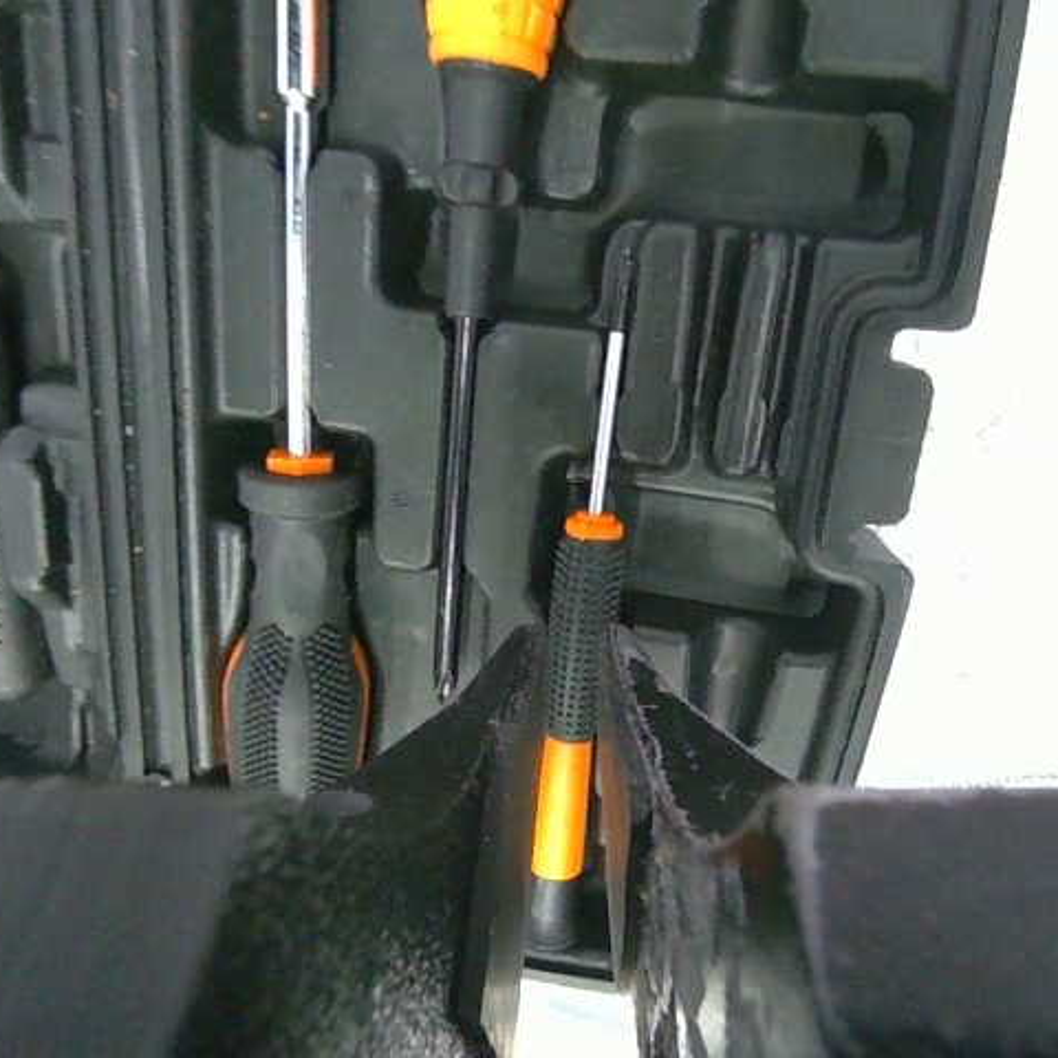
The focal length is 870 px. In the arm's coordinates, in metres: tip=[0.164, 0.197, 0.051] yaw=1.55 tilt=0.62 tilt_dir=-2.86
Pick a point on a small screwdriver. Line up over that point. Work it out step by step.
Small screwdriver: pixel (589, 574)
Going straight down, the gripper lands at: (590, 611)
Offset right in the image ≈ 0.000 m
Offset up in the image ≈ 0.008 m
Image right, in the arm's axes = (cos(yaw), sin(yaw)) = (cos(1.55), sin(1.55)) = (0.021, 1.000)
Image up, in the arm's axes = (-sin(yaw), cos(yaw)) = (-1.000, 0.021)
Move = offset right * image right + offset up * image up = 0.000 * (0.021, 1.000) + 0.008 * (-1.000, 0.021) = (-0.008, 0.000) m
Goal = tip + move = (0.164, 0.197) + (-0.008, 0.000) = (0.156, 0.197) m
Distance to move = sqrt((-0.008)^2 + 0.000^2) = 0.008 m
Lined up to begin with (within 0.02 m)? 0.008 < 0.02, so yes
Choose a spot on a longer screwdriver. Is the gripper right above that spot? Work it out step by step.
Longer screwdriver: pixel (490, 45)
Going straight down, the gripper lands at: (590, 611)
Offset right in the image ≈ -0.017 m
Offset up in the image ≈ 0.099 m
Image right, in the arm's axes = (cos(yaw), sin(yaw)) = (cos(1.55), sin(1.55)) = (0.021, 1.000)
Image up, in the arm's axes = (-sin(yaw), cos(yaw)) = (-1.000, 0.021)
Move = offset right * image right + offset up * image up = -0.017 * (0.021, 1.000) + 0.099 * (-1.000, 0.021) = (-0.099, -0.015) m
Goal = tip + move = (0.164, 0.197) + (-0.099, -0.015) = (0.065, 0.182) m
Distance to move = sqrt((-0.099)^2 + (-0.015)^2) = 0.100 m
Lined up (within 0.02 m)? 0.100 >= 0.02, so no
